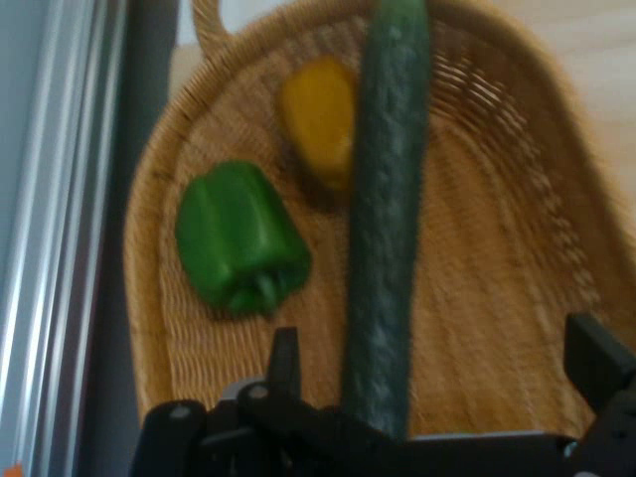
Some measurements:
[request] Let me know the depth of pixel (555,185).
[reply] Approx. 32.0 centimetres
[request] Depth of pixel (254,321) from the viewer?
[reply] Approx. 38.4 centimetres
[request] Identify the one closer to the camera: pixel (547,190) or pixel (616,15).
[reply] Pixel (547,190)
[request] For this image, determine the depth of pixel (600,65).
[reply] Approx. 37.3 centimetres
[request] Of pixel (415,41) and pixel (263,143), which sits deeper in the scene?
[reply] Pixel (263,143)
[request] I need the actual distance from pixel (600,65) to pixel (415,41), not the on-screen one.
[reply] Approx. 13.6 centimetres
